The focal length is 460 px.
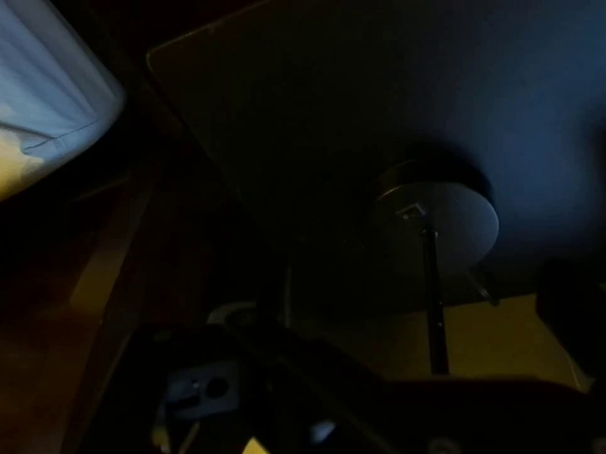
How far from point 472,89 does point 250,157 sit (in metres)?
0.19

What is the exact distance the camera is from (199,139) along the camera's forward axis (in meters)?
0.40

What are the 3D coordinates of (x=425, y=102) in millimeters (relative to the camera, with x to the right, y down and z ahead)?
(93, -94, 347)

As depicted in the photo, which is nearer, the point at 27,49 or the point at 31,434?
the point at 31,434

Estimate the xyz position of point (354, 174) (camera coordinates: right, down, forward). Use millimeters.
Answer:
(45, -46, 405)

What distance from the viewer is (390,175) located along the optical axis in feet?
1.26

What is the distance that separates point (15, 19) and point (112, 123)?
0.507 feet

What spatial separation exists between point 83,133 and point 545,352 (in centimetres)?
56.9

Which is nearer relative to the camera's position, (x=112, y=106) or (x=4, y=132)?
(x=4, y=132)

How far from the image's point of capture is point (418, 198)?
1.216 ft

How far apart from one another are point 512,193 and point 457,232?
6.0 cm

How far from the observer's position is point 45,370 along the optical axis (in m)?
0.43

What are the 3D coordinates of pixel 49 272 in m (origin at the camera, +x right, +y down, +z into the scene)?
(-0.353, 0.064, 0.665)

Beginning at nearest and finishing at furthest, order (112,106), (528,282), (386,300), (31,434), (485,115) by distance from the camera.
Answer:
(485,115)
(31,434)
(528,282)
(386,300)
(112,106)

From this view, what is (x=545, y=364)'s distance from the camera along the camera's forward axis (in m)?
0.45

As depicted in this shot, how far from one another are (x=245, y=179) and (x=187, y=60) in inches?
4.56

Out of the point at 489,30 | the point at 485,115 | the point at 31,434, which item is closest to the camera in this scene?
the point at 489,30

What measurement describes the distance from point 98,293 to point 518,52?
0.42 meters

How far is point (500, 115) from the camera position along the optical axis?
34.6 centimetres

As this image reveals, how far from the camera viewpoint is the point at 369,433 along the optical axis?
0.07m

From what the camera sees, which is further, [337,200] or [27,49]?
[27,49]

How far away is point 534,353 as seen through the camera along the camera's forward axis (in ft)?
1.51

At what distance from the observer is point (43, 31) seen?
524 mm
